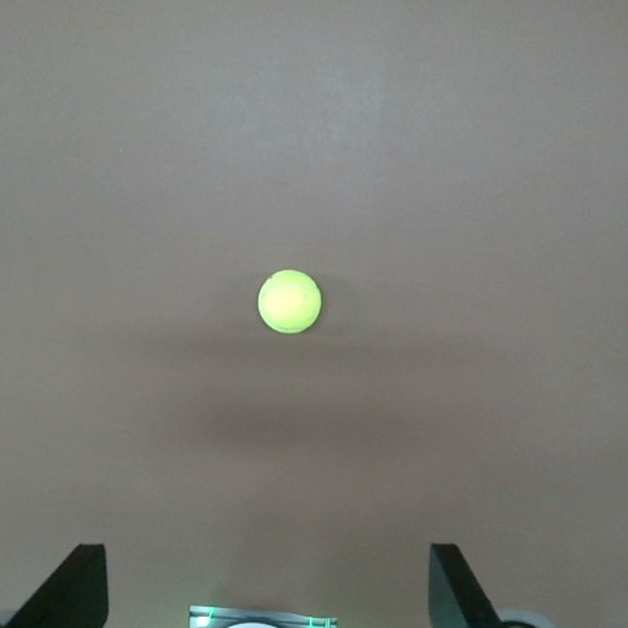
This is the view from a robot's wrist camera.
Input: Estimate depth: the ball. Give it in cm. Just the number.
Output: 55.7
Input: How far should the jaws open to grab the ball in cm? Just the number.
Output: 6.5
